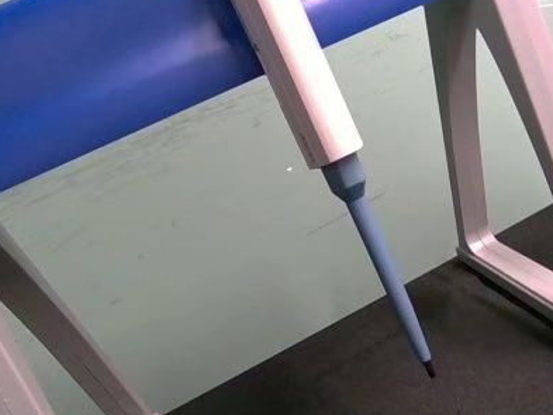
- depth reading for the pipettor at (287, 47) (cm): 22
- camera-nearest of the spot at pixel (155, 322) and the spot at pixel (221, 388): spot at pixel (221, 388)
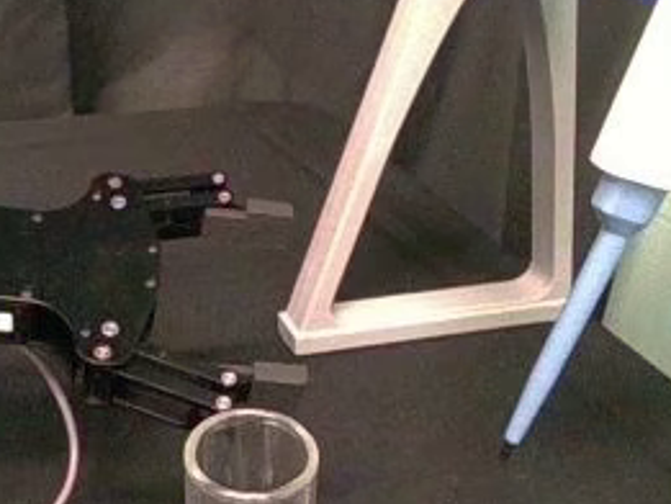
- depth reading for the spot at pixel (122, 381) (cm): 32
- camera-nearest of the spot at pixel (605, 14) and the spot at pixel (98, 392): spot at pixel (98, 392)
